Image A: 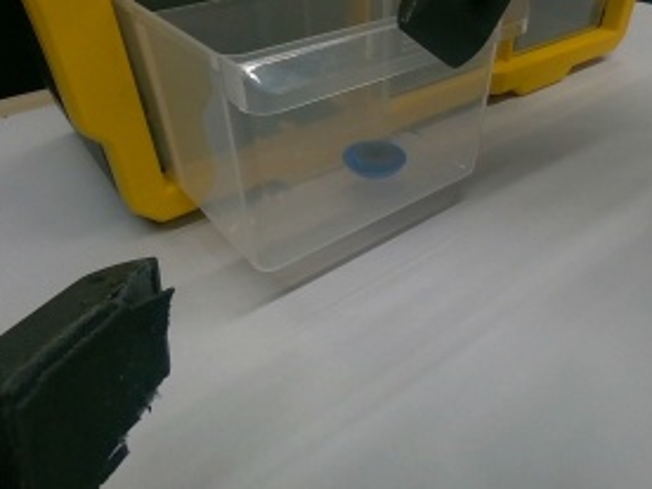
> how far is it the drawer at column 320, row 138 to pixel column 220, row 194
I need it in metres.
0.043 metres
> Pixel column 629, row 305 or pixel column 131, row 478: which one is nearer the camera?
Pixel column 131, row 478
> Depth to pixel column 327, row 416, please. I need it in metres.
0.172 metres
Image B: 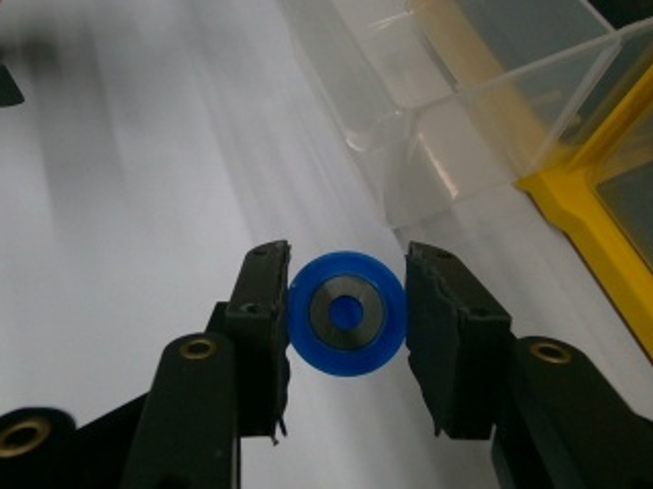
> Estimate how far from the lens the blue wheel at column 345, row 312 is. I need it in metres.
0.087 metres
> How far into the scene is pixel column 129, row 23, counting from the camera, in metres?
0.278 metres
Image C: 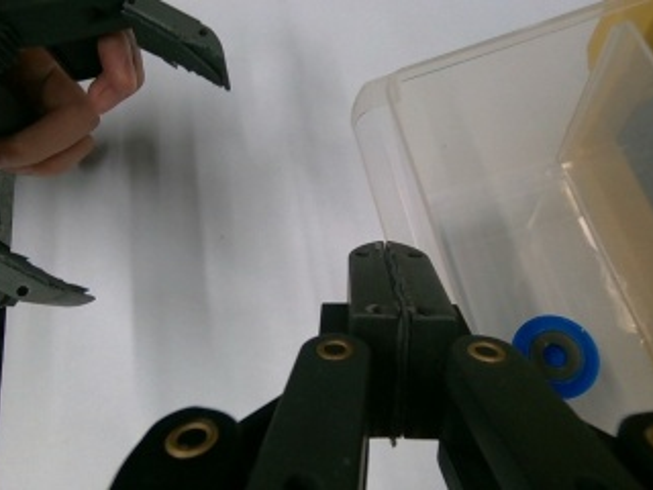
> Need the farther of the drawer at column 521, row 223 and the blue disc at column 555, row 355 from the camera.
The drawer
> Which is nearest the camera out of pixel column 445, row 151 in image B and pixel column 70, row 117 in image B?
Pixel column 445, row 151 in image B
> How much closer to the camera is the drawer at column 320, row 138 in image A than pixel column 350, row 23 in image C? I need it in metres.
0.102 metres
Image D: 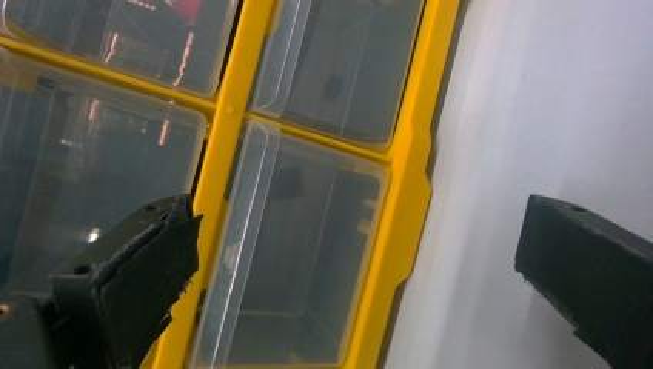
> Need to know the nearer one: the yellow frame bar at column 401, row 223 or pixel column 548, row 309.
Pixel column 548, row 309
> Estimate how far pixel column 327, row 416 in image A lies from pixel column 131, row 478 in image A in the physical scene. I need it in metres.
0.062 metres
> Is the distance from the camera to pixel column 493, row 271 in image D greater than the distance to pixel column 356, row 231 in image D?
No
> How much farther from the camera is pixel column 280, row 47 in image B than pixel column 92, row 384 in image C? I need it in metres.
0.043 metres
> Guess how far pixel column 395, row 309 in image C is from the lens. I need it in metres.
0.080 metres
